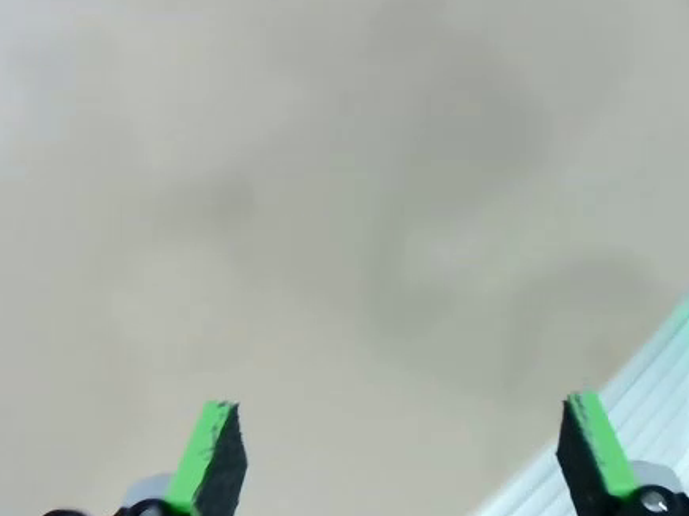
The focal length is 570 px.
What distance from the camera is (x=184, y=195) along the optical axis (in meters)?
0.38

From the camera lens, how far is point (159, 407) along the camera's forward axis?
1.199 feet

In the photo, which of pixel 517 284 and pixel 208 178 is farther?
pixel 517 284

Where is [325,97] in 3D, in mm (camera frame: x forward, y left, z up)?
(414, 15, 119)

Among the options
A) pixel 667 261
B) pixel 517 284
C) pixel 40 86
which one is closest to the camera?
pixel 40 86

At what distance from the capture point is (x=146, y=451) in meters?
0.36

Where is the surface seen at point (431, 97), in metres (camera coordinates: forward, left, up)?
(0.438, -0.067, 0.127)

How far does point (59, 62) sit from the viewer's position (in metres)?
0.36

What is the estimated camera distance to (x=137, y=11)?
1.246ft

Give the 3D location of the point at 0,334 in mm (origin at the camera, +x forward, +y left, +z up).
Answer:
(338, 233, -51)

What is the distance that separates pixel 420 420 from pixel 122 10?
37.8 cm

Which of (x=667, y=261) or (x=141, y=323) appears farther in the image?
(x=667, y=261)

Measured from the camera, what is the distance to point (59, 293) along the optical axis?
0.35 meters

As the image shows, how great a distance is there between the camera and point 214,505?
12.1 cm

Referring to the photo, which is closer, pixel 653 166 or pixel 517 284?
pixel 517 284

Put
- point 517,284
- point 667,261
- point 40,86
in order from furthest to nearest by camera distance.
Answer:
point 667,261 → point 517,284 → point 40,86

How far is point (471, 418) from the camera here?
42.8cm

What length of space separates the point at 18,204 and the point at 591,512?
0.38 m

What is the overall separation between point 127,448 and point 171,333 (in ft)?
0.28

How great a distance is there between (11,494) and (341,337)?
10.41 inches

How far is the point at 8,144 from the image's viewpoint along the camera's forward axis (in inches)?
13.73

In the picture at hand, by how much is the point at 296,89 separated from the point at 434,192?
13.0cm

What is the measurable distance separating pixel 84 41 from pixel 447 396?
1.238ft
